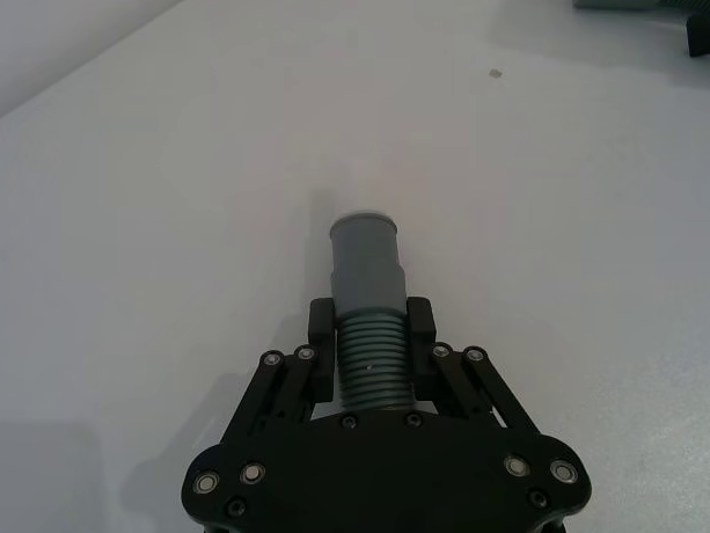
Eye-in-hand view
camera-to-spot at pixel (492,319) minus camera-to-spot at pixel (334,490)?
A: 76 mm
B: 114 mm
A
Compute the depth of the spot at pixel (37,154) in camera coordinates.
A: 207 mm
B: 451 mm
A
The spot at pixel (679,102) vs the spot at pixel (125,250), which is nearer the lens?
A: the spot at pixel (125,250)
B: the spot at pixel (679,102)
A
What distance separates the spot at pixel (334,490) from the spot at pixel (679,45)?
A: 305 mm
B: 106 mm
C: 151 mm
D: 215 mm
A
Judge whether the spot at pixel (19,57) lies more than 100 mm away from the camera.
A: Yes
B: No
A
